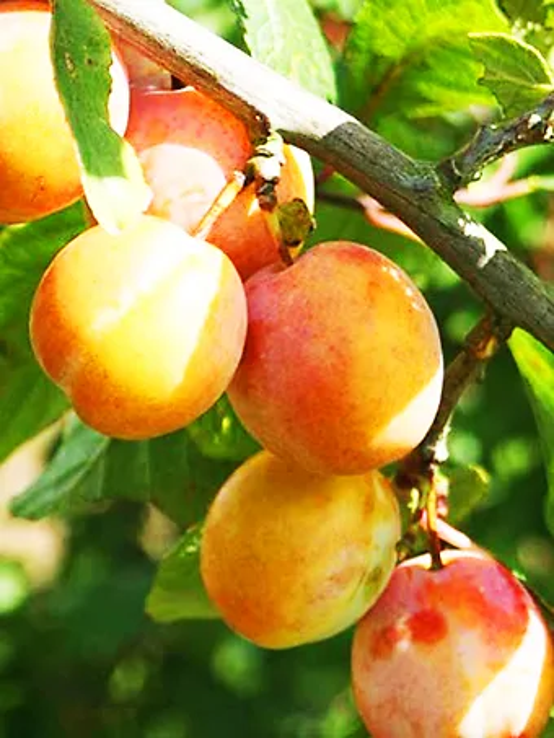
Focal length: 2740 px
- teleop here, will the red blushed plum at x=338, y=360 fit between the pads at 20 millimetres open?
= no
